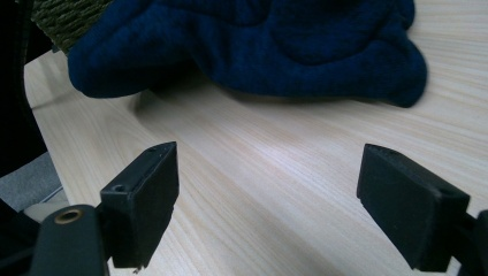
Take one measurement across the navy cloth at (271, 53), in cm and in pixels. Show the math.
Actual span ≈ 29.3 cm
Edge pixels: (69, 53), (419, 53)
Apparent span = 419 - 69 = 350 px
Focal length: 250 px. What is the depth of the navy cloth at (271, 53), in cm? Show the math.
Distance = focal length * actual span / apparent span = 250 * 29.3 / 350 = 20.9 cm
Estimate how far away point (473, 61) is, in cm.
18.9
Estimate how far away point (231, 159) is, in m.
0.197
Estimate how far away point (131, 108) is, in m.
0.285
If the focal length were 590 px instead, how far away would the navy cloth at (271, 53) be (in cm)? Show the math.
Distance = focal length * actual span / apparent span = 590 * 29.3 / 350 = 49.4 cm
